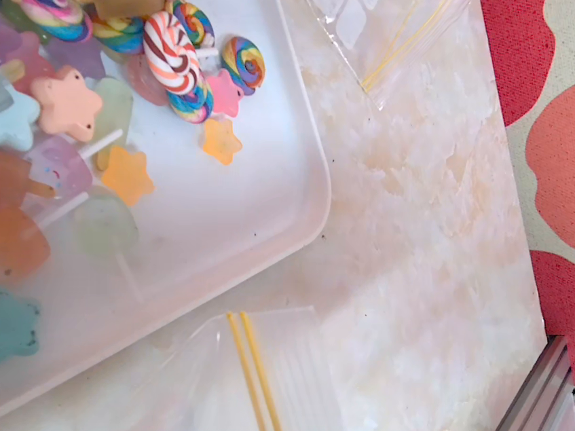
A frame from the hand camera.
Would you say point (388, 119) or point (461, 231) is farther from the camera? I'd go with point (461, 231).
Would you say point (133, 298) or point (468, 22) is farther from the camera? I'd go with point (468, 22).
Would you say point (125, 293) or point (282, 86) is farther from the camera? I'd go with point (282, 86).
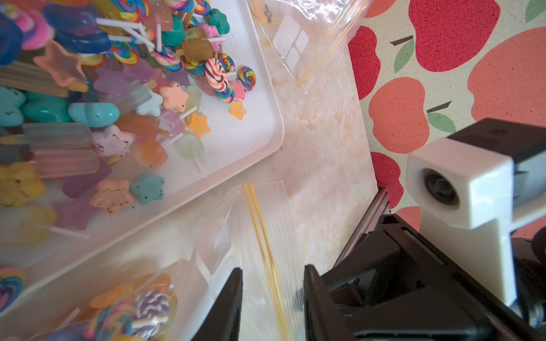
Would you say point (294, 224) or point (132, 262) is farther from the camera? I'd go with point (294, 224).
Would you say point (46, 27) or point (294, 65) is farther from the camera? I'd go with point (294, 65).
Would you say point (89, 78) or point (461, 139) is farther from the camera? I'd go with point (89, 78).
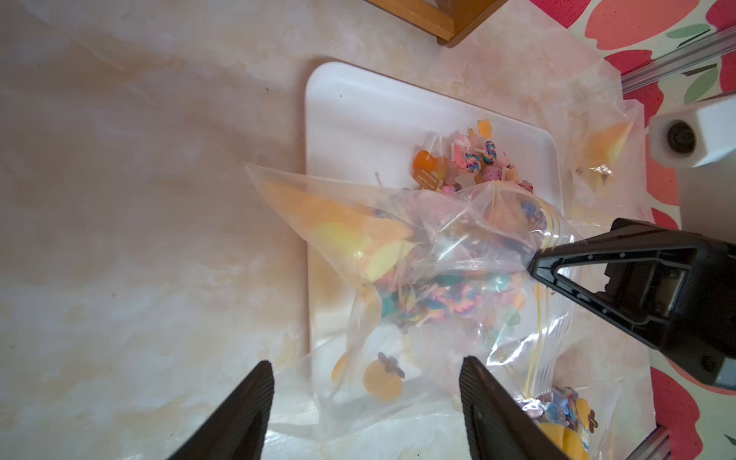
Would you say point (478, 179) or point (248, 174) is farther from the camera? I'd go with point (478, 179).
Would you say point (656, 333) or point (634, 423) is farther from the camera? I'd go with point (634, 423).
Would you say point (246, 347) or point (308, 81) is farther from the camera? I'd go with point (308, 81).
